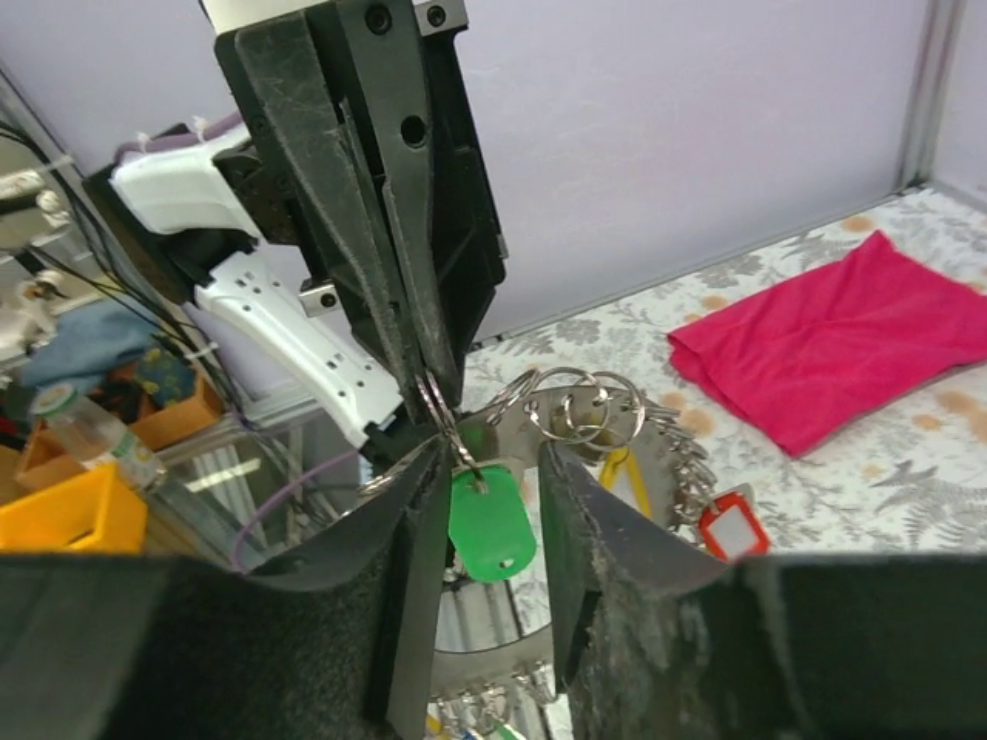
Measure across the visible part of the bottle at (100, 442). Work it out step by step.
Real span ≈ 17.0 cm
Edges: (37, 395), (157, 485)
Apparent span = √((157 - 37)² + (485 - 395)²) = 150 px
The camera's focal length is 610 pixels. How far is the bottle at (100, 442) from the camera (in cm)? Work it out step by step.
Depth = focal length × real span / apparent span = 610 × 17.0 / 150 = 69.1 cm
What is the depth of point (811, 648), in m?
0.031
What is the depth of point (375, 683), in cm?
6.1
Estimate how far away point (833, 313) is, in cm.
67.9
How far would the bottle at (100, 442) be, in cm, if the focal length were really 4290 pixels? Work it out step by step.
Depth = focal length × real span / apparent span = 4290 × 17.0 / 150 = 486.2 cm
